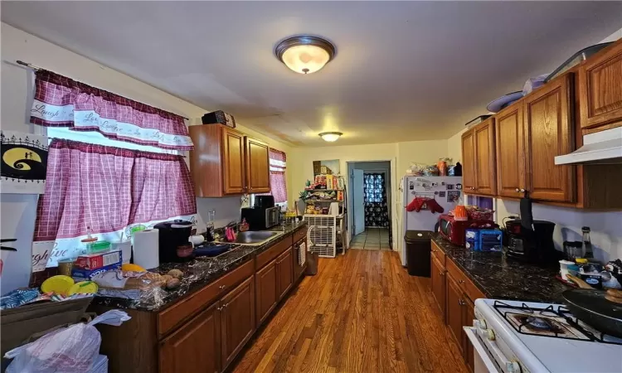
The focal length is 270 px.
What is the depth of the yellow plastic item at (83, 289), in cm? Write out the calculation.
Endpoints: (69, 289), (98, 287)
Actual size ≈ 14.8 cm
Size in the image = √((98 - 69)² + (289 - 287)²) = 29 px
Depth = focal length × actual size / size in the image = 270 × 14.8 / 29 = 137.8 cm
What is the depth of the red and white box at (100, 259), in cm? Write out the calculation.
Endpoints: (74, 264), (121, 256)
Actual size ≈ 28.1 cm
Size in the image = √((121 - 74)² + (264 - 256)²) = 48 px
Depth = focal length × actual size / size in the image = 270 × 28.1 / 48 = 158.1 cm
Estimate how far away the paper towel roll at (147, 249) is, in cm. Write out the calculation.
Endpoints: (145, 230), (146, 269)
Actual size ≈ 26.7 cm
Size in the image = √((146 - 145)² + (269 - 230)²) = 39 px
Depth = focal length × actual size / size in the image = 270 × 26.7 / 39 = 184.8 cm
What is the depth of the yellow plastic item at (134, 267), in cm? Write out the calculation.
Endpoints: (121, 268), (146, 270)
Actual size ≈ 15.4 cm
Size in the image = √((146 - 121)² + (270 - 268)²) = 25 px
Depth = focal length × actual size / size in the image = 270 × 15.4 / 25 = 166.3 cm
